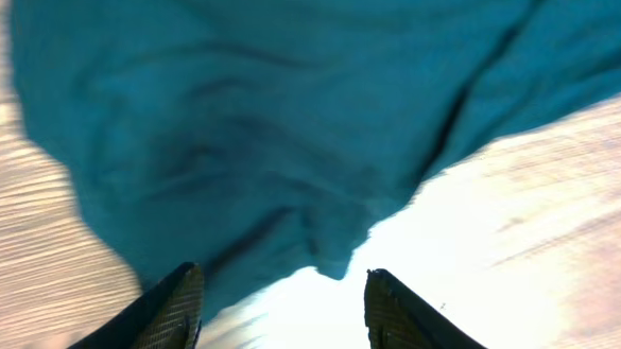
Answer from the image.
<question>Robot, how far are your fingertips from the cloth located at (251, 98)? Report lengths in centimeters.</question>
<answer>13.4</answer>
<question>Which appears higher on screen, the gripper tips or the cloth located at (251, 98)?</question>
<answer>the cloth located at (251, 98)</answer>
